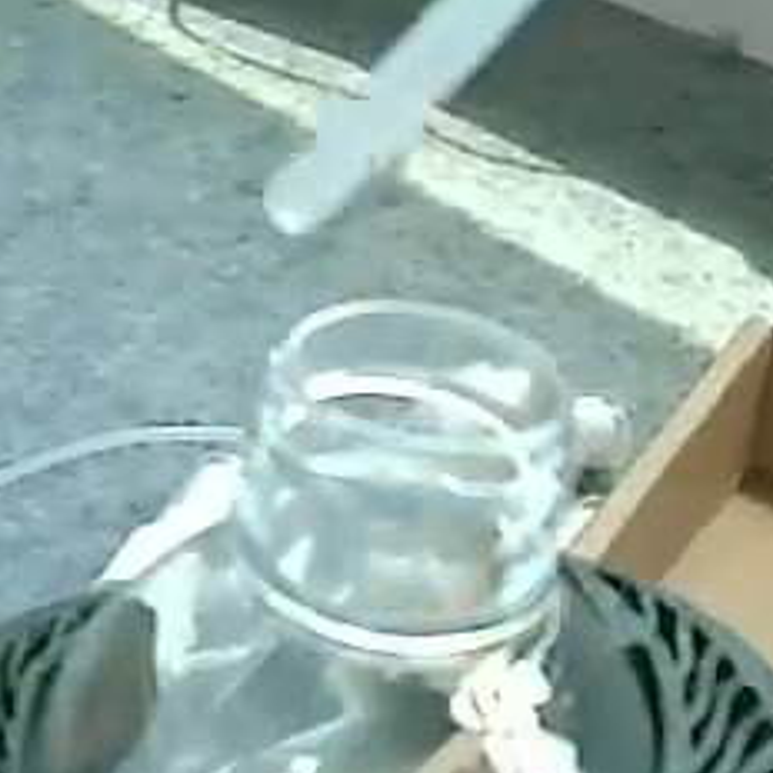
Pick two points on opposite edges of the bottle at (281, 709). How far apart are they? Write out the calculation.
Actual size: about 4.1 cm
Edge pixels: (43, 701), (643, 722)
Size in pixels = sqrt((643 - 43)^2 + (722 - 701)^2) = 600 px
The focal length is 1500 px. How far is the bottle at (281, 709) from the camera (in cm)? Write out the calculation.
Distance from the camera = focal length * actual size / size in pixels = 1500 * 4.1 / 600 = 10.2 cm
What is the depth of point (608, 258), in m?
0.402
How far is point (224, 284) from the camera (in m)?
0.379
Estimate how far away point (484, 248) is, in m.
0.402
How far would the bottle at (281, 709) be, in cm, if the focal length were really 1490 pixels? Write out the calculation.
Distance from the camera = focal length * actual size / size in pixels = 1490 * 4.1 / 600 = 10.2 cm
